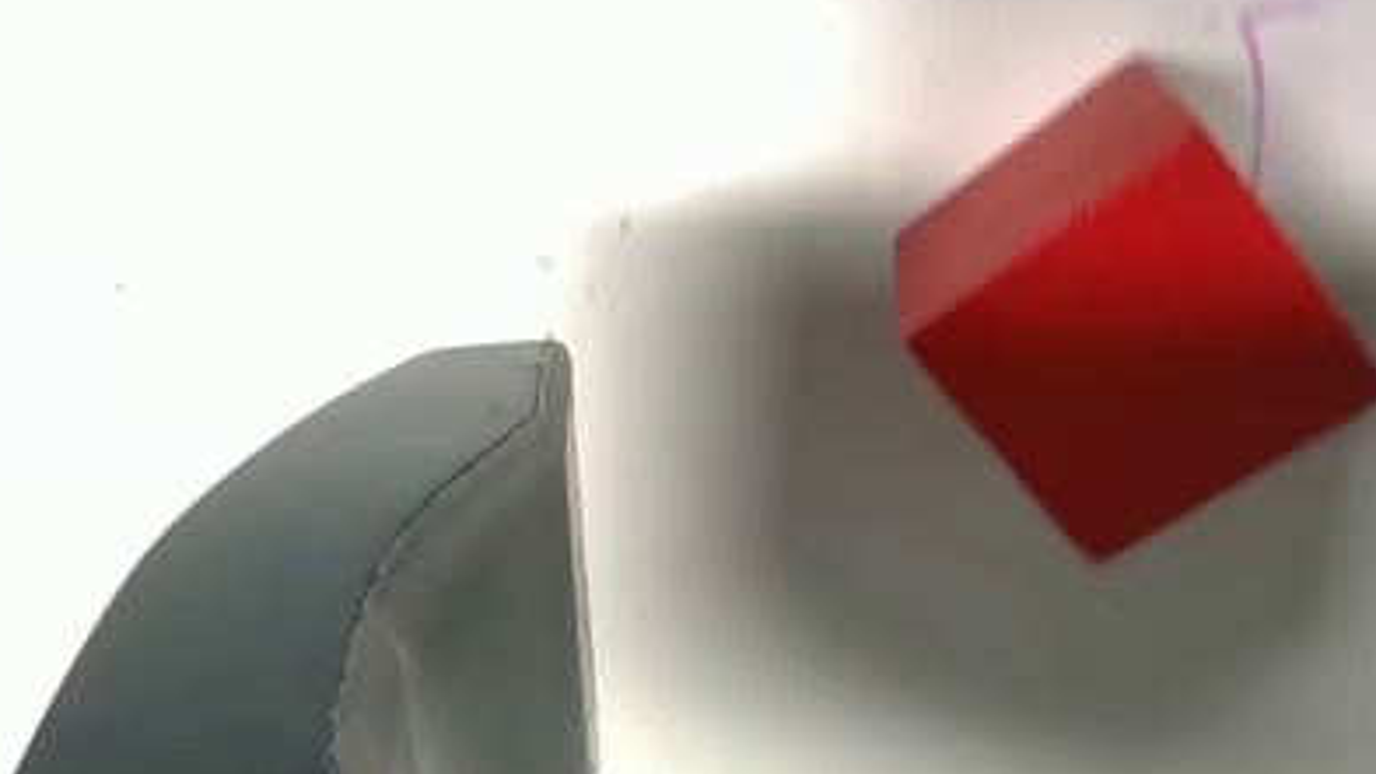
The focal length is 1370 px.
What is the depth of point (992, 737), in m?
0.230
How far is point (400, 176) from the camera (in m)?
0.205
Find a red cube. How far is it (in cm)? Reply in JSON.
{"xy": [1104, 295], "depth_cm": 15.5}
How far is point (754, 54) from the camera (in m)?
0.187
